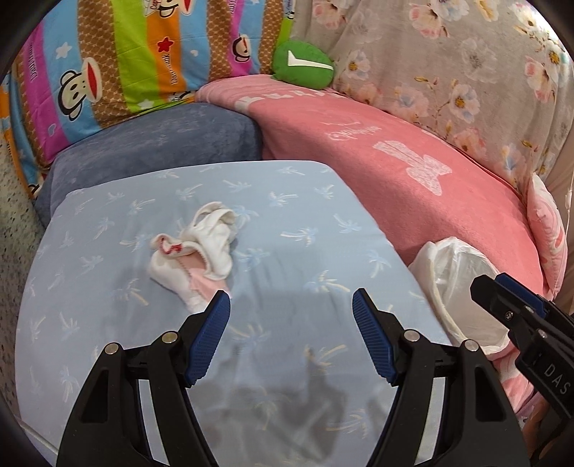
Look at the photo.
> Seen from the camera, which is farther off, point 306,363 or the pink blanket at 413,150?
the pink blanket at 413,150
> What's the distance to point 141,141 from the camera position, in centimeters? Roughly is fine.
50 cm
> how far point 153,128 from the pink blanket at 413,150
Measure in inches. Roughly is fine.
34 in
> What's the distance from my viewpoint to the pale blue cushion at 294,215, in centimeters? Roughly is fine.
35 cm
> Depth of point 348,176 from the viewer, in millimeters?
513 mm
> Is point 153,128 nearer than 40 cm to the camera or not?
no
